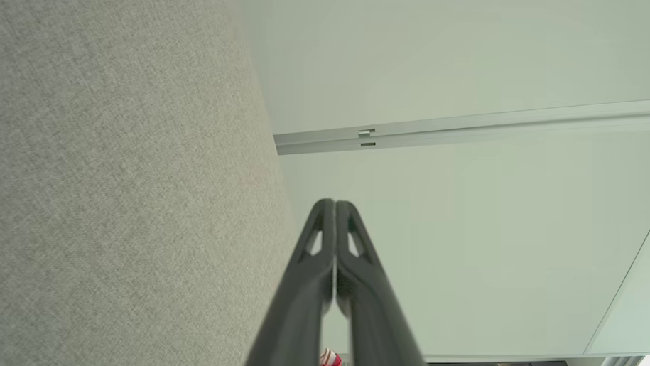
Distance of point (486, 346) from the lens in inches?
=> 45.1
Find the distance between point (91, 84) and point (414, 254). (Unit: inches)
=> 35.6
How far does point (217, 23) sit from point (245, 264) in inches?
=> 8.4
